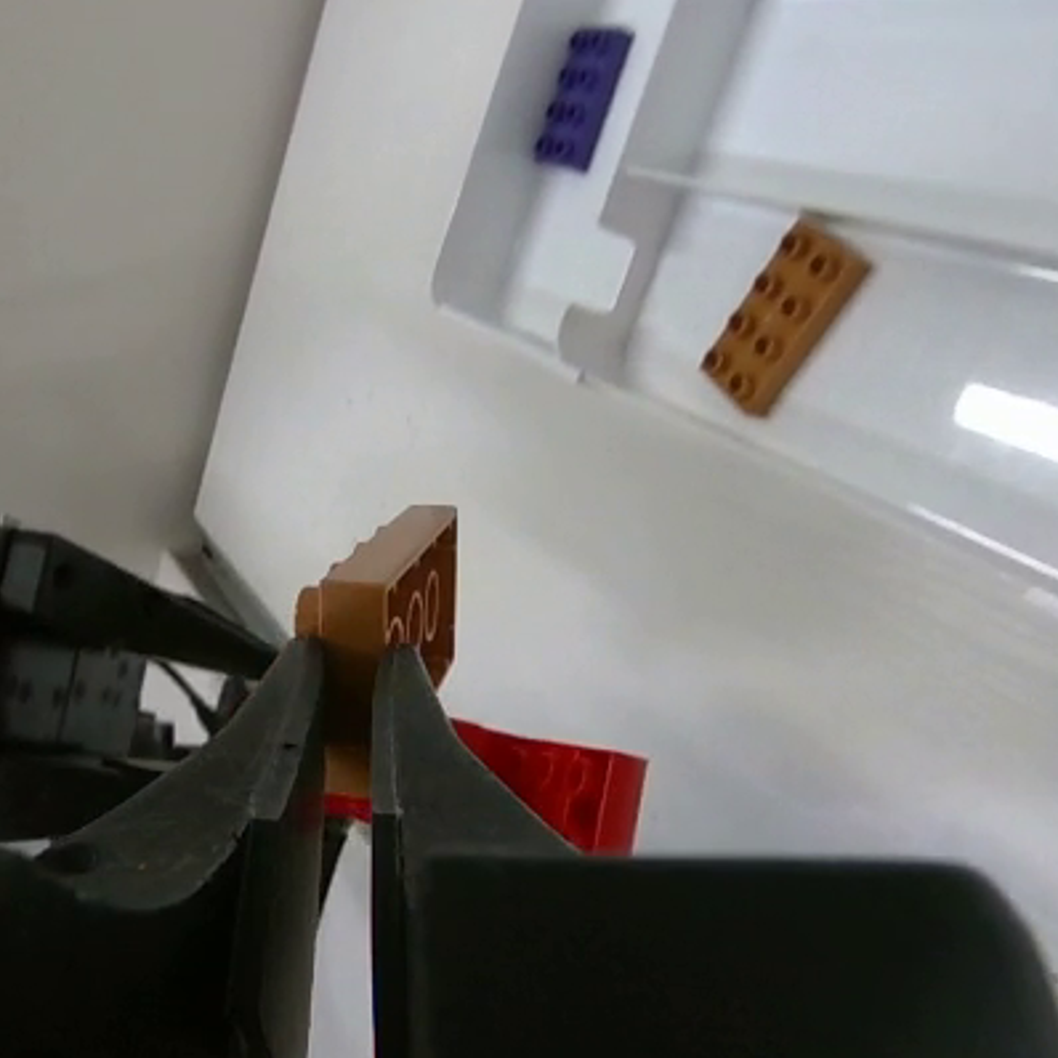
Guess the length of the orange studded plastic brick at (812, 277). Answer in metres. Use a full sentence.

Lengthwise, the orange studded plastic brick at (812, 277) comes in at around 0.063 m.

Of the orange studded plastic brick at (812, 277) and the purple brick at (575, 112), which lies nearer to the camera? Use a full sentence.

Between the purple brick at (575, 112) and the orange studded plastic brick at (812, 277), the nearer to the camera turns out to be the orange studded plastic brick.

